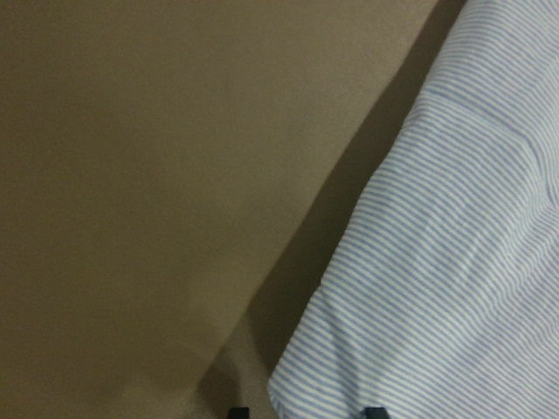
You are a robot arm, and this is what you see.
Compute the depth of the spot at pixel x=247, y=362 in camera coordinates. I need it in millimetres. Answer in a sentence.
The spot at pixel x=247, y=362 sits 157 millimetres from the camera.

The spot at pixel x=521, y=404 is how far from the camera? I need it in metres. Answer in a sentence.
The camera sees the spot at pixel x=521, y=404 at a depth of 0.190 metres.

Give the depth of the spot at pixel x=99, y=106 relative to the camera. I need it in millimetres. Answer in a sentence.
The depth of the spot at pixel x=99, y=106 is 135 millimetres.

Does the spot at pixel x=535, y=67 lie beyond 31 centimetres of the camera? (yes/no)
no

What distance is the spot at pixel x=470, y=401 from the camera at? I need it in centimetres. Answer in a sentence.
From the lens, the spot at pixel x=470, y=401 is about 17.5 centimetres away.

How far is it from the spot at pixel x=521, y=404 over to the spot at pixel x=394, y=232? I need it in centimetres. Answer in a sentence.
The real-world distance between the spot at pixel x=521, y=404 and the spot at pixel x=394, y=232 is approximately 11.4 centimetres.

